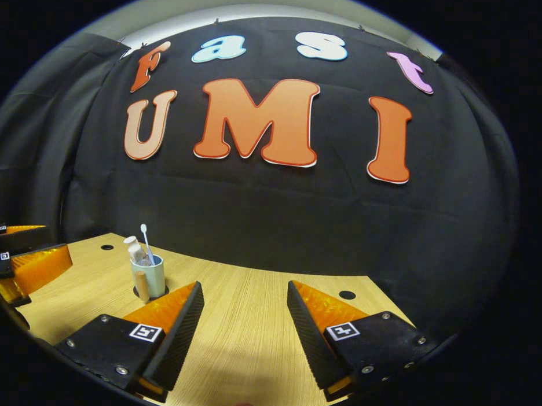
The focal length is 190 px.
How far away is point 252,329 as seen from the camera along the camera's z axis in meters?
0.280

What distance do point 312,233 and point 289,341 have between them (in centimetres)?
34.7

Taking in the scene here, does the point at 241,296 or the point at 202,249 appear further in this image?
the point at 202,249

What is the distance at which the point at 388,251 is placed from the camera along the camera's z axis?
51.8 cm

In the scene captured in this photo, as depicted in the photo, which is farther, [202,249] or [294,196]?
[202,249]

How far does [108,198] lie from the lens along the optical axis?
580 millimetres

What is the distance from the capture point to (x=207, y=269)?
1.698 feet

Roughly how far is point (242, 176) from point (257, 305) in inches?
15.23

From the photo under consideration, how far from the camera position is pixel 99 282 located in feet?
0.868

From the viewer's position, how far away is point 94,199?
0.524 m

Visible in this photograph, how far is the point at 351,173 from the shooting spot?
1.583ft

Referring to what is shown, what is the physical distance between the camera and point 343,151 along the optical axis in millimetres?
473

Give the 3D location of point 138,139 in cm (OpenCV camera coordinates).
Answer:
(-49.3, -28.6, 53.3)

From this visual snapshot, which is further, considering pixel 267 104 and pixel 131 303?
pixel 267 104

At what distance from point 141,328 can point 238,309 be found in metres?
0.348

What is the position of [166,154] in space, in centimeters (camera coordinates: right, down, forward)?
(-34.0, -18.7, 52.5)

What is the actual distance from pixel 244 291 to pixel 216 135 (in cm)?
50.3
